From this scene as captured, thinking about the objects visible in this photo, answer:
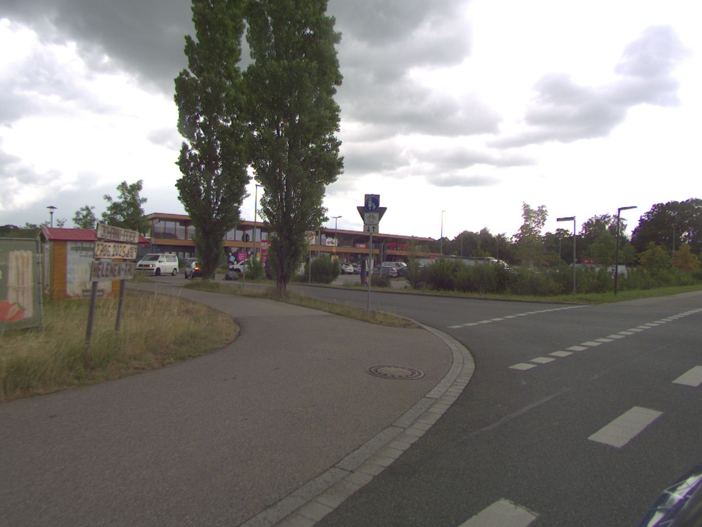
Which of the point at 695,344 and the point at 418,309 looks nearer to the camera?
the point at 695,344

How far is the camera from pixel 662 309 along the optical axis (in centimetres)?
1577

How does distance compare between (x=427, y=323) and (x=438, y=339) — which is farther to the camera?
(x=427, y=323)

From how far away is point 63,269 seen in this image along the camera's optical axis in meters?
14.1

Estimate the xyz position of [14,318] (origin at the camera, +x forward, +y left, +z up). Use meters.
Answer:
(8.69, 6.80, -1.07)

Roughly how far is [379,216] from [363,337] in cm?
454

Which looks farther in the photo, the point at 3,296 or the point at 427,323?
the point at 427,323

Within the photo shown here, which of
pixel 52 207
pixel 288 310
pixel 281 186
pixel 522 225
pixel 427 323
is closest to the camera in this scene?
pixel 427 323

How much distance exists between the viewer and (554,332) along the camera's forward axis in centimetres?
1021

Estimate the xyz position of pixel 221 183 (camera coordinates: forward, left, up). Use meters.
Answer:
(22.35, 6.45, 3.83)

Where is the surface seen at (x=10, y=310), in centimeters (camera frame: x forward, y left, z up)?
(865, 684, -90)

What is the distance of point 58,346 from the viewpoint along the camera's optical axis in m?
5.76

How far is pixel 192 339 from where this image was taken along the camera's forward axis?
7.76 meters

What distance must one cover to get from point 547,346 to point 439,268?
805 inches

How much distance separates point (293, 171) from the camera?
16580 millimetres

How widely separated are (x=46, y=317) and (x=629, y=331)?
13.8 meters

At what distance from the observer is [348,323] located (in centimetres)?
1052

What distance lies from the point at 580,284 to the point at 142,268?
27.7 m

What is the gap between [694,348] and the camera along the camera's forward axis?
847 cm

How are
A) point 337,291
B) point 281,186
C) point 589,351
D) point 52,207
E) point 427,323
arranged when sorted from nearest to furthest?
point 589,351, point 427,323, point 281,186, point 337,291, point 52,207

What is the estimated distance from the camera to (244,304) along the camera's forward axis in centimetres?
1349

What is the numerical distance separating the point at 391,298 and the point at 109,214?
2444 cm

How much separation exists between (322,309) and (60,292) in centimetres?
862
